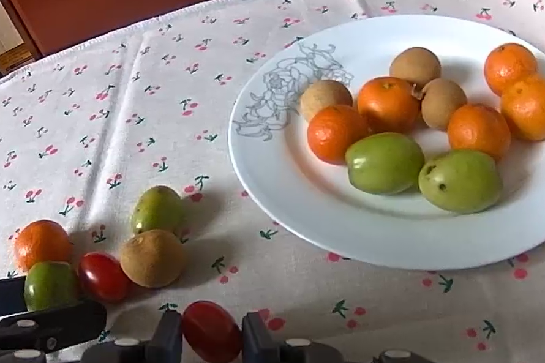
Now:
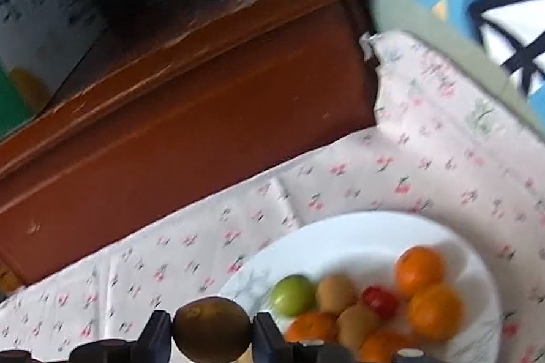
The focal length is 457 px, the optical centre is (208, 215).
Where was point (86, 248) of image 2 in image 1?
[119, 20]
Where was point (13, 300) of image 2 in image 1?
[21, 71]
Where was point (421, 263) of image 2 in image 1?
[518, 56]
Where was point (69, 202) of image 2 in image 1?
out of view
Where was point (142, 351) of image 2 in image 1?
on the gripper
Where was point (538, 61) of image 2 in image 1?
out of view
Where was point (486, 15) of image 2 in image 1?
out of view
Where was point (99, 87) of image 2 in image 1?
out of view
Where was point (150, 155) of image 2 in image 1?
out of view
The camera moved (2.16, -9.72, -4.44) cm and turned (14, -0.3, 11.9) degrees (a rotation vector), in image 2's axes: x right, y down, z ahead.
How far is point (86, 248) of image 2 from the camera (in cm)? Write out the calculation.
Match in image 1: (119, 20)
Lens distortion: too large to triangulate
Depth by eye: about 47.6 cm
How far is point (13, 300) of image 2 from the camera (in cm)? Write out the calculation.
Match in image 1: (21, 71)
Lens distortion: too large to triangulate
Depth by eye: about 49.6 cm
